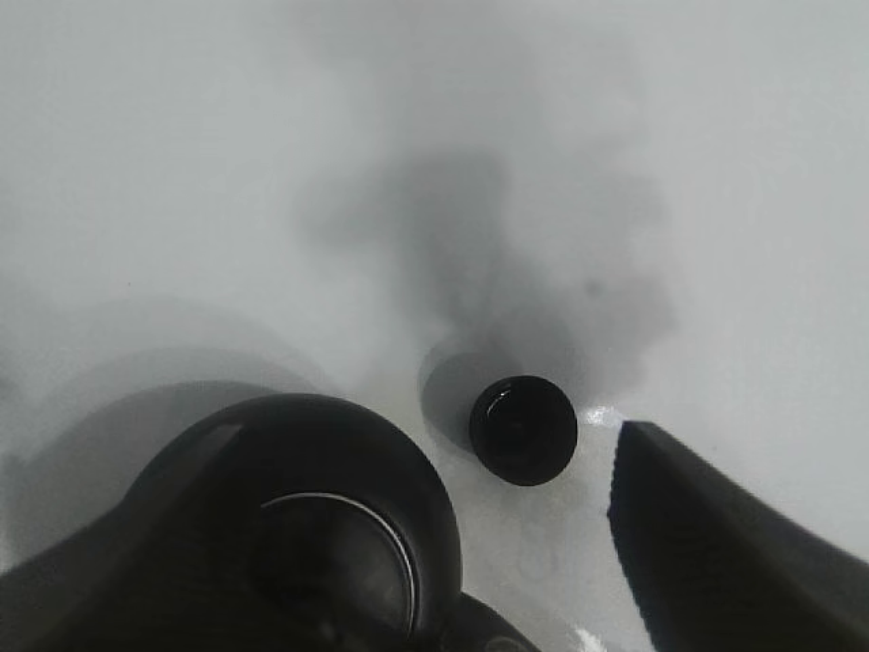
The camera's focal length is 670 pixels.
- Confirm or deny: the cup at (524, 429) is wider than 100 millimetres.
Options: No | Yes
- No
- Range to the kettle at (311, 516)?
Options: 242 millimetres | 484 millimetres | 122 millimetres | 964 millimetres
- 242 millimetres
